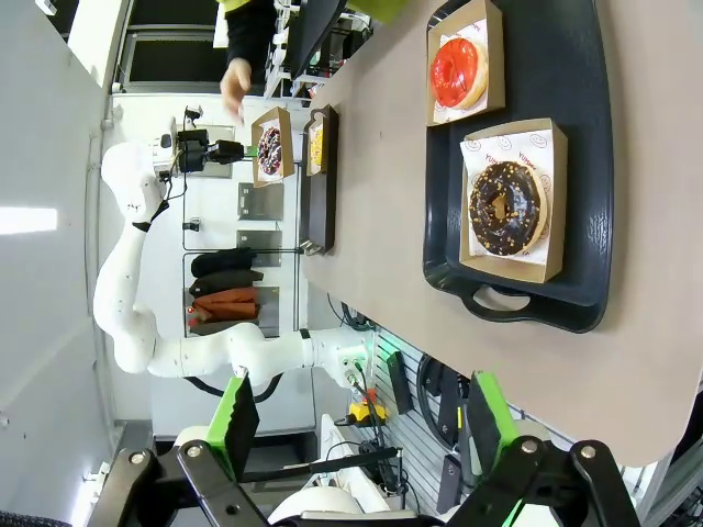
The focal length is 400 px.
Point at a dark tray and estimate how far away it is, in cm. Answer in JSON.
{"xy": [311, 205], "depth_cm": 117.3}
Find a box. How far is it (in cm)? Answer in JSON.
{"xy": [535, 153], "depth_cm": 33.2}
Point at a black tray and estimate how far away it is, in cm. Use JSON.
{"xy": [555, 60], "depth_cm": 31.7}
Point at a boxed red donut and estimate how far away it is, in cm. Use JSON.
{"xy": [513, 202], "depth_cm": 35.1}
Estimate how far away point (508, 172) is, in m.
0.35
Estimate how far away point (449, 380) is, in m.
0.74
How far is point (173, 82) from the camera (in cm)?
401.6
